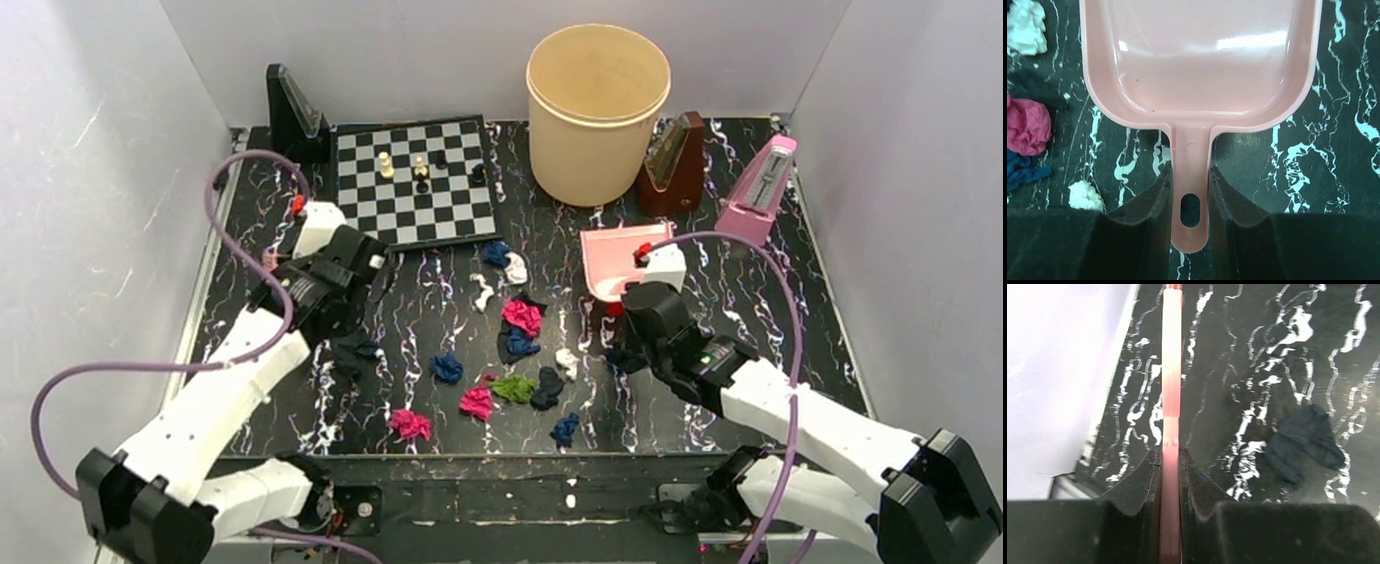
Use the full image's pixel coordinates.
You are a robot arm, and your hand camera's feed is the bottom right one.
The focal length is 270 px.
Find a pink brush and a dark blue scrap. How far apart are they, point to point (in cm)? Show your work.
Pink brush: pixel (1172, 379), depth ≈ 13.3 cm
Dark blue scrap: pixel (1303, 442), depth ≈ 28.7 cm
Offset across the image ≈ 14.7 cm
Depth offset = 28.7 - 13.3 = 15.4 cm
Distance = √(offset across the image² + depth offset²) = √(14.7² + 15.4²) = 21.3 cm
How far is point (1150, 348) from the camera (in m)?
0.387
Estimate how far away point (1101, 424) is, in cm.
43.0
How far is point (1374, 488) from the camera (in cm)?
25.9
